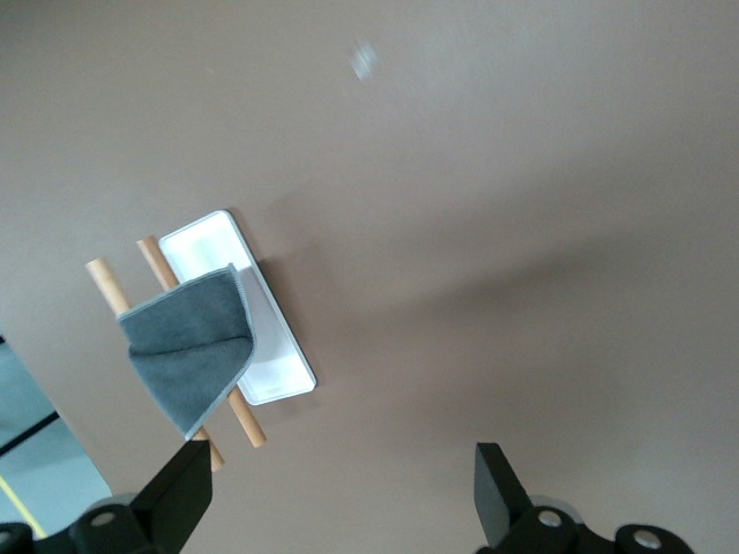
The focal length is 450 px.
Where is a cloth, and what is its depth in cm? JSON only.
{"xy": [191, 337], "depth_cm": 43.8}
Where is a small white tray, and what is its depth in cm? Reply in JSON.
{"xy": [211, 242], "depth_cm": 51.9}
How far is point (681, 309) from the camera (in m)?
0.410
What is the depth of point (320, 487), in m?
0.615
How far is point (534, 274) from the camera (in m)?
0.435
